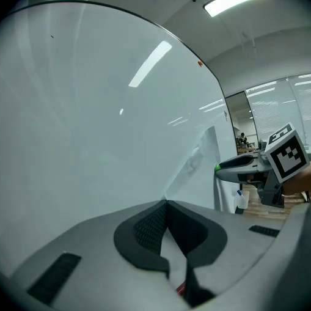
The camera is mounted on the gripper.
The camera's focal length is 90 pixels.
The Euclidean distance from pixel (124, 199) to the paper at (202, 164) measures 6 in.
The actual distance between pixel (108, 119) and pixel (175, 164) is close to 4 in.
The depth of the paper at (202, 164) is 7 in.
The depth of pixel (175, 164) is 5 in.
The z-distance from the camera to pixel (144, 124) is 4 in.
